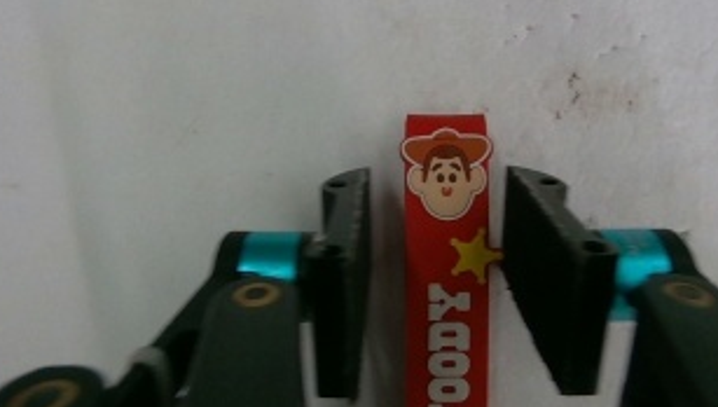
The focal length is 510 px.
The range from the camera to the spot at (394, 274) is 0.110 m.
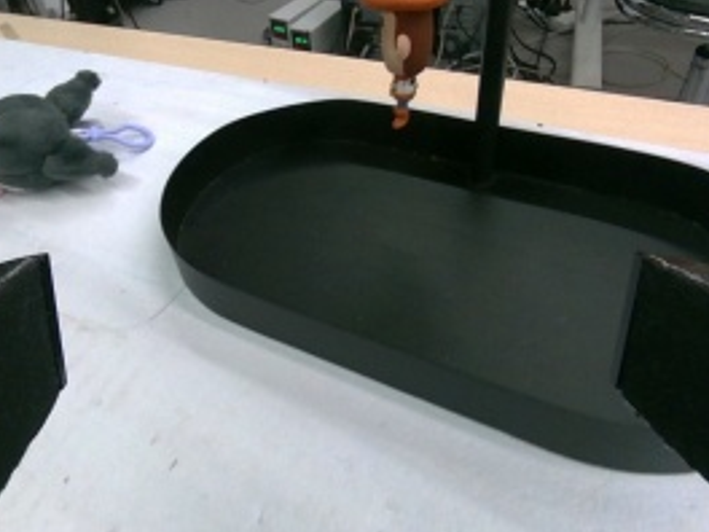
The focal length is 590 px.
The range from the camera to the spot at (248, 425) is 0.237 m.
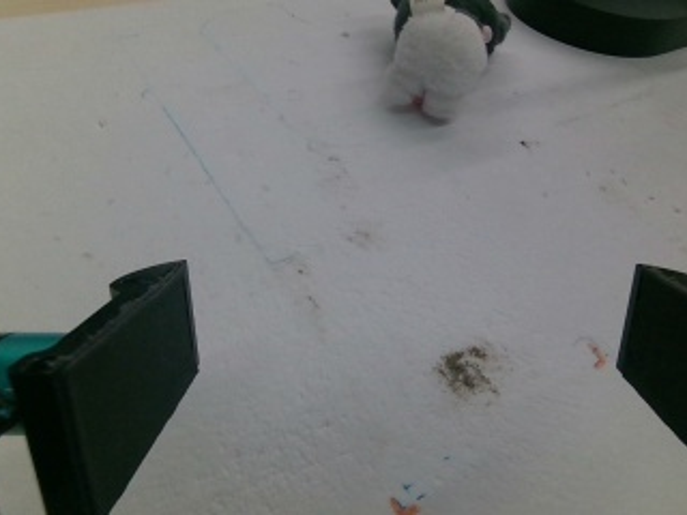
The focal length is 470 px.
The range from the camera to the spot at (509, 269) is 0.206 m.
